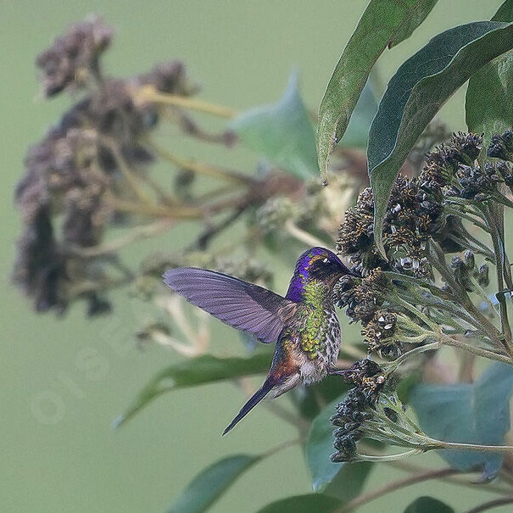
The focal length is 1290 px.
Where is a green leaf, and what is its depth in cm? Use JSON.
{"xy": [429, 96], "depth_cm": 46.6}
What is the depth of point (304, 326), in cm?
55.6
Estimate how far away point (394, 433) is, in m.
0.514
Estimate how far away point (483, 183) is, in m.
0.485
